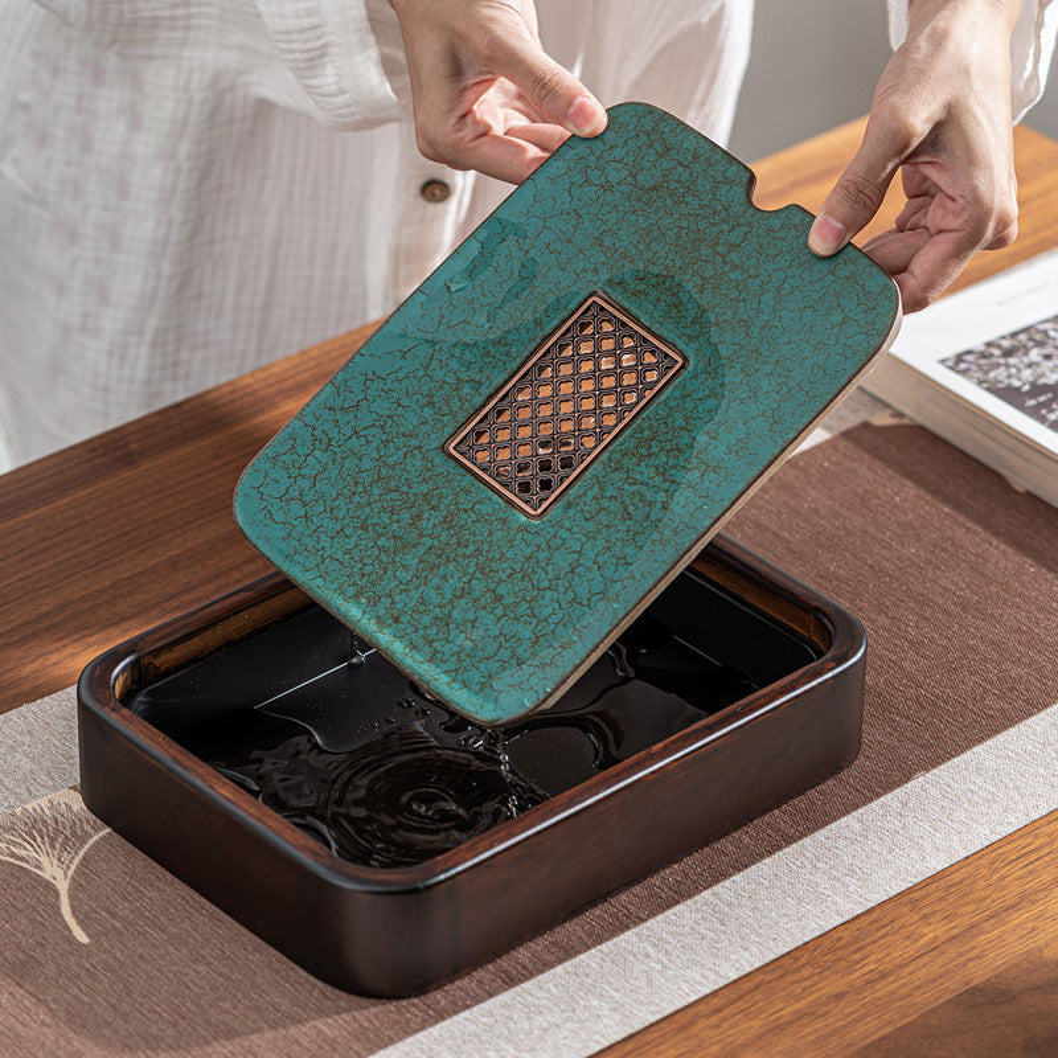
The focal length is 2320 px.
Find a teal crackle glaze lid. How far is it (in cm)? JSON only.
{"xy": [564, 415], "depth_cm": 87.9}
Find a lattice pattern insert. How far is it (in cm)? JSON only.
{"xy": [565, 405], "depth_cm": 88.1}
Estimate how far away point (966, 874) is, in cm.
89.3
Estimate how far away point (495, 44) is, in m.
0.978
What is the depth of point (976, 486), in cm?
111.3
